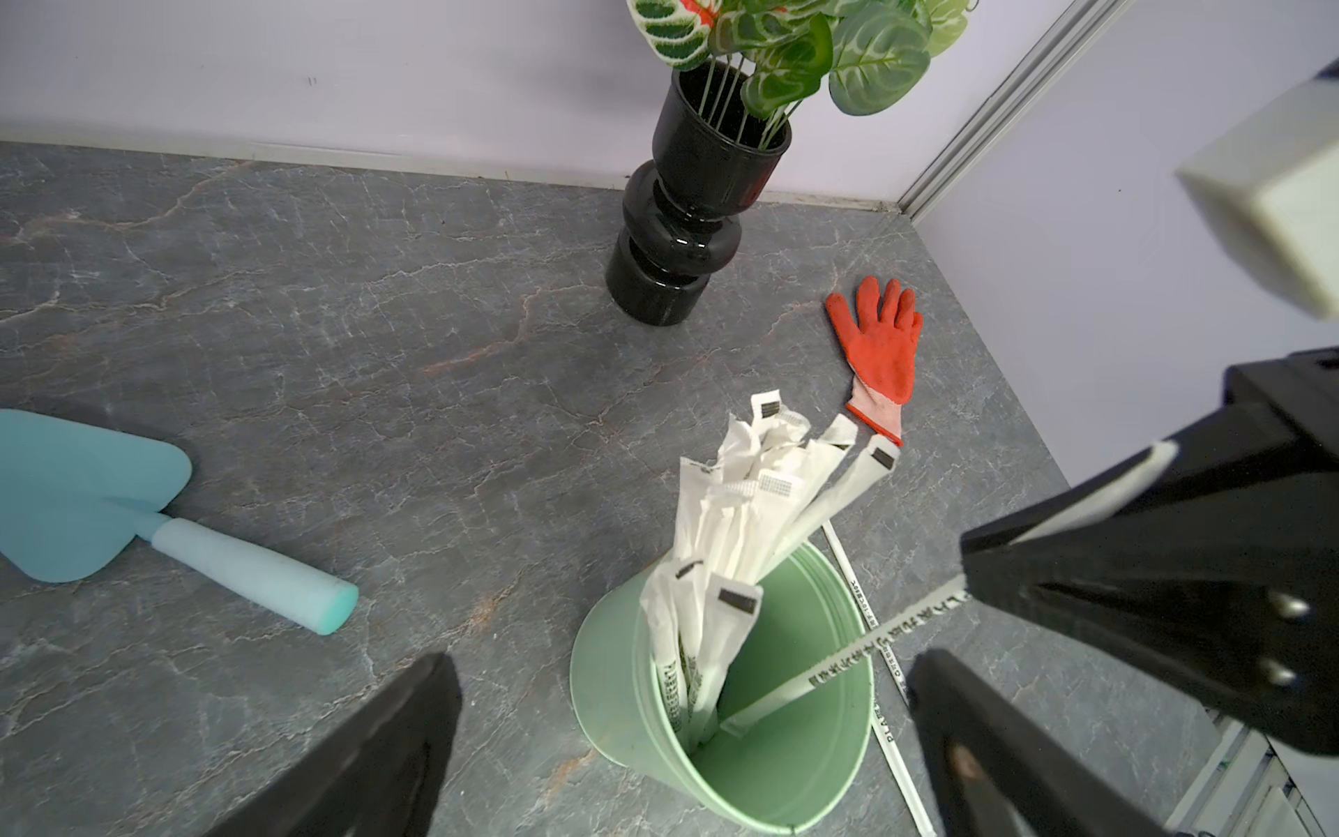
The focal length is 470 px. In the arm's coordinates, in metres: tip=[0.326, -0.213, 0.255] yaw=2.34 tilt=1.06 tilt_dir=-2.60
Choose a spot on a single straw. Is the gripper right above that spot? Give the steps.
Single straw: pixel (862, 646)
Where the gripper would land: (526, 706)
Gap right in the image ≈ 0.087 m
Gap up in the image ≈ 0.014 m
Image right, in the arm's axes = (cos(yaw), sin(yaw)) = (cos(2.34), sin(2.34)) = (-0.696, 0.718)
Image up, in the arm's axes = (-sin(yaw), cos(yaw)) = (-0.718, -0.696)
Move = gap right · image right + gap up · image up = 0.087 · (-0.696, 0.718) + 0.014 · (-0.718, -0.696) = (-0.071, 0.053) m
Target = tip + move = (0.326, -0.213) + (-0.071, 0.053) = (0.255, -0.160) m
Length of the move = √((-0.071)² + 0.053²) = 0.089 m
Lined up (within 0.02 m)? 0.089 ≥ 0.02, so no
